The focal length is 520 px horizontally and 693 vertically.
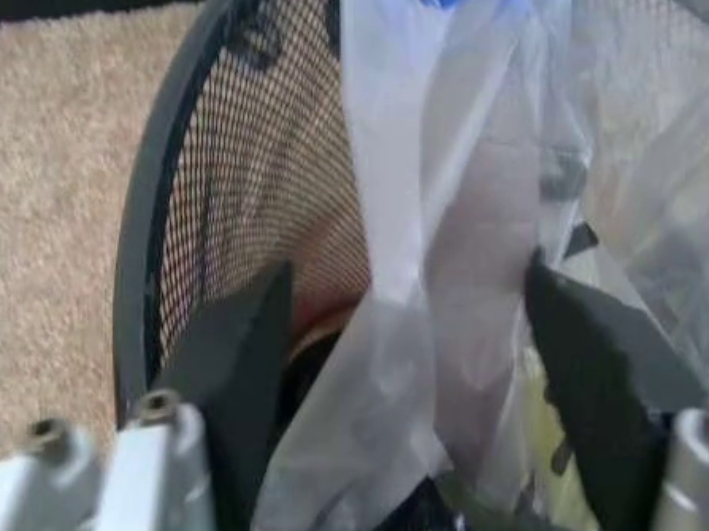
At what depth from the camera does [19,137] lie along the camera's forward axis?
394 mm

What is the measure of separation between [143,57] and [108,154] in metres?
0.08

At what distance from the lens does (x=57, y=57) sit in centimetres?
42.3

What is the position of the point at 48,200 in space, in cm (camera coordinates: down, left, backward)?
(-3.5, 22.4, -38.2)

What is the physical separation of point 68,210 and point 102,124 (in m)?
0.06

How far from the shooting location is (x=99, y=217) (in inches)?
15.15

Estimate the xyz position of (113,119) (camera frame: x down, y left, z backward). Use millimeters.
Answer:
(-86, 191, -415)

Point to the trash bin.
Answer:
(202,152)

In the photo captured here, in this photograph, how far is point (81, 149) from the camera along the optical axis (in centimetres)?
40.1

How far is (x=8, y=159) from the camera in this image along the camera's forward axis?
1.269ft

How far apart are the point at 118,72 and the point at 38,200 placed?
0.340ft

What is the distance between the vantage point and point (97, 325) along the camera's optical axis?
1.176 ft

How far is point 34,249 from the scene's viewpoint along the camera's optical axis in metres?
0.37

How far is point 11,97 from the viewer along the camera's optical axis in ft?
1.32
